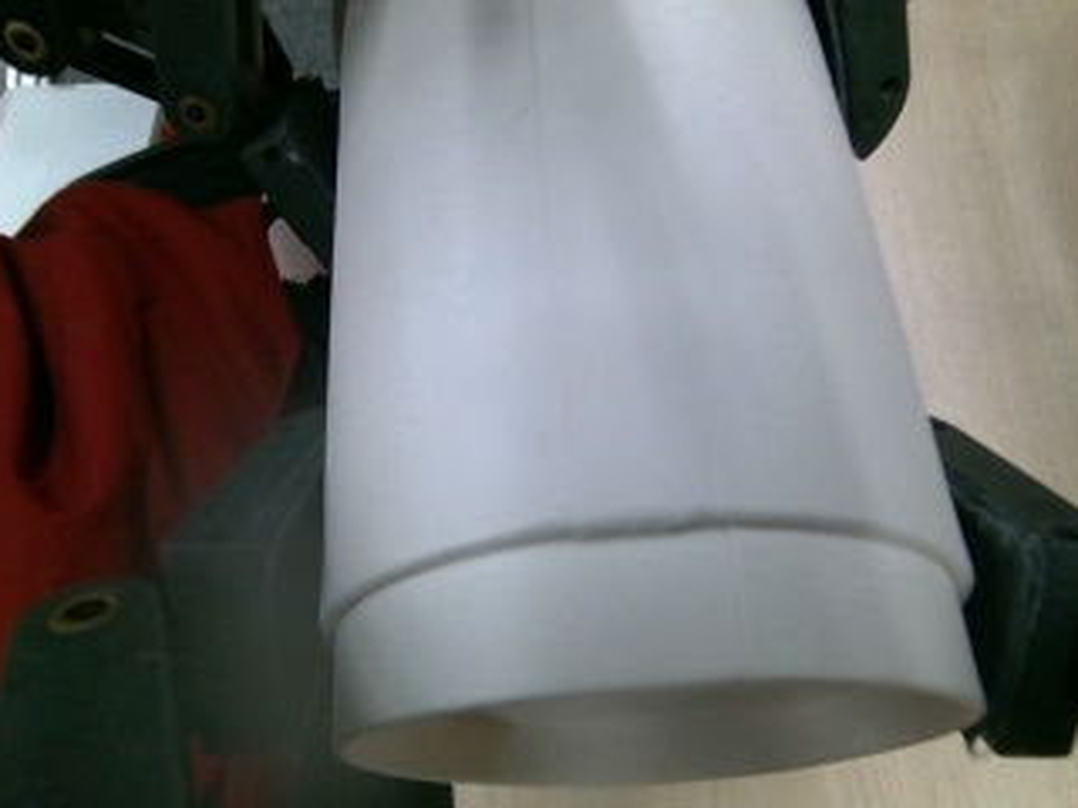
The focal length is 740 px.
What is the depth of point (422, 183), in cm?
6.9
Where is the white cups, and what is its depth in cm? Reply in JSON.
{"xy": [621, 385], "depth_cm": 5.7}
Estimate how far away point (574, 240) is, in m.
0.061
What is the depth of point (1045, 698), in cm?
6.9
